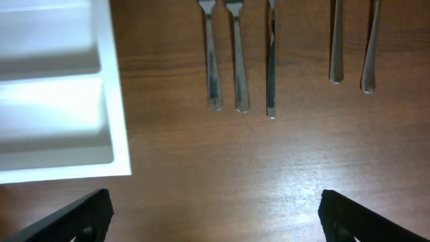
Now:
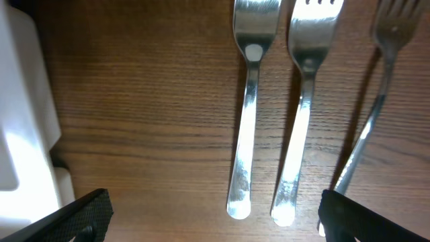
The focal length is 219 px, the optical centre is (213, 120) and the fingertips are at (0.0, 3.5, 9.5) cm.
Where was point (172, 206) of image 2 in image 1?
[175, 109]
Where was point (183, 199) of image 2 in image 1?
[182, 103]
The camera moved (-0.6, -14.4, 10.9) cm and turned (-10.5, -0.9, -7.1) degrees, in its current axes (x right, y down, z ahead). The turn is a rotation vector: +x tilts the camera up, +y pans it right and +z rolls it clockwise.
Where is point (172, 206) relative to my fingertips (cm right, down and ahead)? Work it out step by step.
Same point in image 1: (175, 109)
Lens distortion: small
Corrected for the turn = (175, 109) rotated by (10.5, 0.9, 7.1) degrees = (182, 64)
Shift in y = 64 - 206 = -142 px
Pixels from centre = 64 - 120 = -56 px
Depth = (focal length · move down - pixels from centre · move ahead) / shift = (219 · (-14.4) - (-56) · 10.9) / (-142) = (-3153.6 - (-610.4)) / (-142) = -2543.2 / (-142) = 17.9 cm
Right of the camera = (x - centre x) · depth / focal length = (172 - 213) · 17.9 / 219 = -3.4 cm
Down from the camera = (y - centre y) · depth / focal length = (206 - 120) · 17.9 / 219 = 7.0 cm
From the fingertips = (right, down, depth) - fingertips = (-3.4, 7.0, 17.9) - (0.0, 3.5, 9.5) = (-3.4, 3.5, 8.4) cm
Between the fingers? no
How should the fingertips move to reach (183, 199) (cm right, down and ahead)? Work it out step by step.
Same point in image 1: (182, 103)
Lens distortion: small
Corrected for the turn = (182, 103) rotated by (10.5, 0.9, 7.1) degrees = (189, 58)
Shift in y = 58 - 199 = -141 px
Pixels from centre = 58 - 120 = -62 px
Depth = (focal length · move down - pixels from centre · move ahead) / shift = (219 · (-14.4) - (-62) · 10.9) / (-141) = (-3153.6 - (-675.8)) / (-141) = -2477.8 / (-141) = 17.6 cm
Right of the camera = (x - centre x) · depth / focal length = (183 - 213) · 17.6 / 219 = -2.4 cm
Down from the camera = (y - centre y) · depth / focal length = (199 - 120) · 17.6 / 219 = 6.3 cm
From the fingertips = (right, down, depth) - fingertips = (-2.4, 6.3, 17.6) - (0.0, 3.5, 9.5) = (-2.4, 2.8, 8.1) cm
Between the fingers? no
